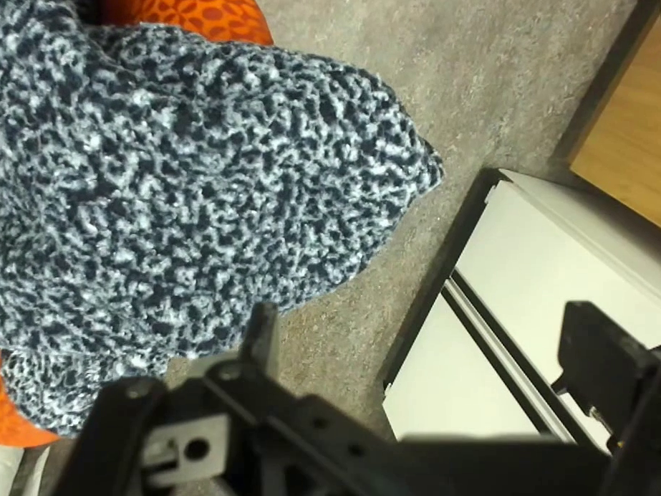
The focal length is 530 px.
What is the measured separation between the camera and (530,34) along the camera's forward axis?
1.395 meters

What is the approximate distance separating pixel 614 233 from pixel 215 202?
45.14 inches

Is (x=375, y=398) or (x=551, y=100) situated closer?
(x=551, y=100)

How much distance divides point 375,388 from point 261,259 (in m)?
1.704

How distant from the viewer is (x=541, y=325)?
1196mm

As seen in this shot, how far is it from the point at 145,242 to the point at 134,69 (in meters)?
0.097

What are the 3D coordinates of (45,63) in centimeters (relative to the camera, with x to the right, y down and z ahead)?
(-14.4, -9.3, 26.1)

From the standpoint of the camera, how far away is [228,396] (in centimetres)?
10.7

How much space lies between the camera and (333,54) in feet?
4.320

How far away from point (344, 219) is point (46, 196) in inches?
6.82

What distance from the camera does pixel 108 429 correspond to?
0.095 metres

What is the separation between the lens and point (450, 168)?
1.549m

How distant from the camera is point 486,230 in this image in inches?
57.65

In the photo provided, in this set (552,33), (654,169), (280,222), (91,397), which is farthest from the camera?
(552,33)

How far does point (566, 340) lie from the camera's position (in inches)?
6.23

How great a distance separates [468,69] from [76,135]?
131.8cm

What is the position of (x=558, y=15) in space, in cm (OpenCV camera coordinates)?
(58.8, -60.1, 138.1)

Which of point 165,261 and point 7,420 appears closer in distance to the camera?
point 165,261

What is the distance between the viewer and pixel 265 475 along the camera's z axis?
9.8cm

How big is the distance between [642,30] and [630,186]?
0.413 m

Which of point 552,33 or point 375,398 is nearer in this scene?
point 552,33

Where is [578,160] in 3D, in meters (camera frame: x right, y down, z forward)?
(0.653, -0.230, 1.409)

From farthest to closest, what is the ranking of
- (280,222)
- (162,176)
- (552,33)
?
(552,33)
(280,222)
(162,176)
